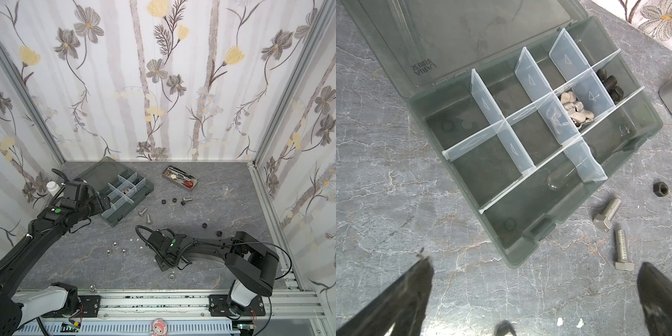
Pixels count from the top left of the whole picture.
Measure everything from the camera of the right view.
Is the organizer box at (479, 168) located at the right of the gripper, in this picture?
no
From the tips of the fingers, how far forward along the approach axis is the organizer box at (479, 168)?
16.6 centimeters
